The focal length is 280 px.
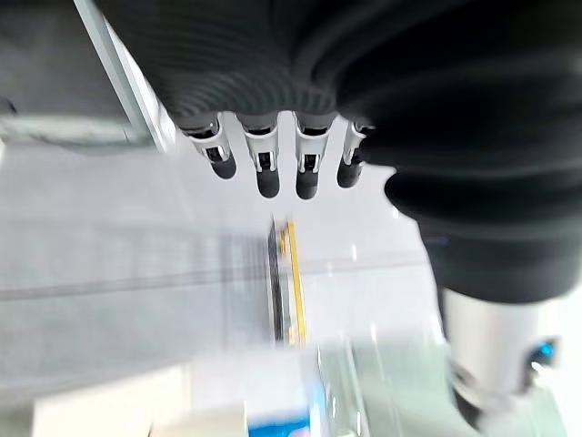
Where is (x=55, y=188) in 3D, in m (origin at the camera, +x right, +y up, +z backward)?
(-0.568, 0.108, -0.674)

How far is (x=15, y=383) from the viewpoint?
1.762ft

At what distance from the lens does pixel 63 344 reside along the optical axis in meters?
0.58

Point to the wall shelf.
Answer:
[289,292]

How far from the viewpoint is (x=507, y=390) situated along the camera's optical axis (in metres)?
0.15

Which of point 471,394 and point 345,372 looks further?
point 345,372

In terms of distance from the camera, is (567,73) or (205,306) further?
(205,306)

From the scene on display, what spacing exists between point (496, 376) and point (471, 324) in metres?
0.04

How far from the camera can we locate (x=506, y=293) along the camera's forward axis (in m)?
0.09

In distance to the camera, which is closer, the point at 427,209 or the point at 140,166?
the point at 427,209

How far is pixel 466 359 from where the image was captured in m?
0.15

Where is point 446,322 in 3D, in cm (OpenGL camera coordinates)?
(8.0, -4.8, -15.4)

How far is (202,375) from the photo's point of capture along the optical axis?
0.62 m

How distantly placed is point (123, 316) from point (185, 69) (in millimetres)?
690

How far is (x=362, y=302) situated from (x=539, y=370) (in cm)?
61.8

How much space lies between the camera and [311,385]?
2.185ft

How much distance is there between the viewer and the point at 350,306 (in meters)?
0.73

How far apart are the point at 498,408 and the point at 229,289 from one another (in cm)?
60.5
